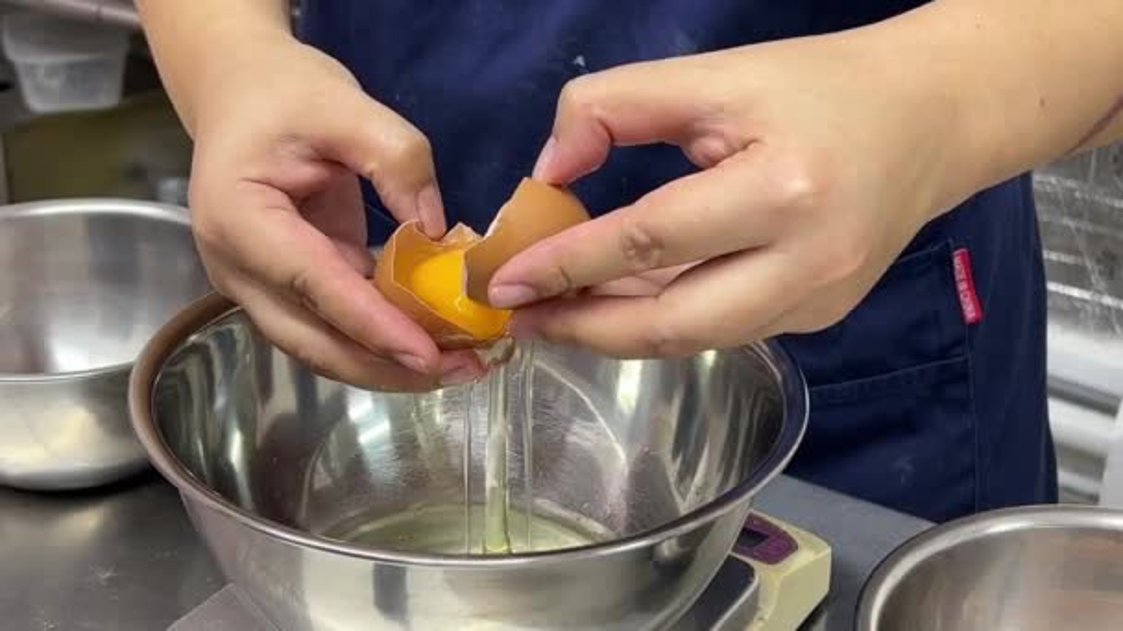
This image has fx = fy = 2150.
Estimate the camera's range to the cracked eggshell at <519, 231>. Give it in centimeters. 63.9 cm
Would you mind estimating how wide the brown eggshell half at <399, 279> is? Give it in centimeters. 4.2 cm
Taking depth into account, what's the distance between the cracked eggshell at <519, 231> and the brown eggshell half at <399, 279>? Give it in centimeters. 5.5 cm
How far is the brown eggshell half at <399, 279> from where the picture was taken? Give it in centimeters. 67.6 cm
